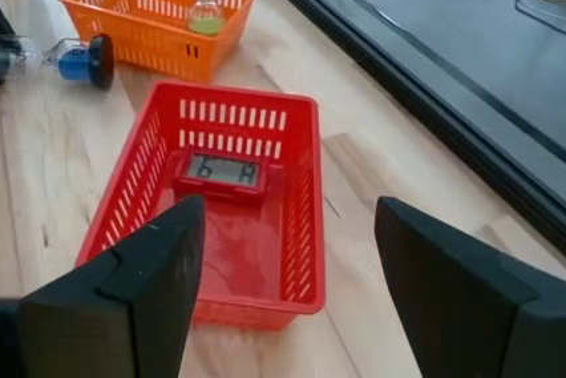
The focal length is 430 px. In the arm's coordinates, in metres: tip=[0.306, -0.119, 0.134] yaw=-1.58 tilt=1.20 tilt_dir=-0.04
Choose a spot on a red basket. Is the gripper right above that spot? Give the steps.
Red basket: pixel (242, 298)
Going straight down, the gripper lands: below the image
Gap right in the image: about -0.006 m
Gap up in the image: about 0.029 m
Image right, in the arm's axes = (cos(yaw), sin(yaw)) = (cos(-1.58), sin(-1.58)) = (-0.009, -1.000)
Image up, in the arm's axes = (-sin(yaw), cos(yaw)) = (1.000, -0.009)
Move = gap right * image right + gap up * image up = -0.006 * (-0.009, -1.000) + 0.029 * (1.000, -0.009) = (0.029, 0.006) m
New position = tip + move = (0.306, -0.119) + (0.029, 0.006) = (0.335, -0.113) m
Distance to move = sqrt(0.029^2 + 0.006^2) = 0.030 m
Lined up (within 0.02 m)? 0.030 >= 0.02, so no
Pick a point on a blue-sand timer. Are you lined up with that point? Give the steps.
Blue-sand timer: pixel (5, 53)
Going straight down, the gripper lands: below the image
Gap right in the image: about -0.203 m
Gap up in the image: about 0.238 m
Image right, in the arm's axes = (cos(yaw), sin(yaw)) = (cos(-1.58), sin(-1.58)) = (-0.009, -1.000)
Image up, in the arm's axes = (-sin(yaw), cos(yaw)) = (1.000, -0.009)
Move = gap right * image right + gap up * image up = -0.203 * (-0.009, -1.000) + 0.238 * (1.000, -0.009) = (0.240, 0.201) m
New position = tip + move = (0.306, -0.119) + (0.240, 0.201) = (0.546, 0.082) m
Distance to move = sqrt(0.240^2 + 0.201^2) = 0.313 m
Lined up (within 0.02 m)? 0.313 >= 0.02, so no
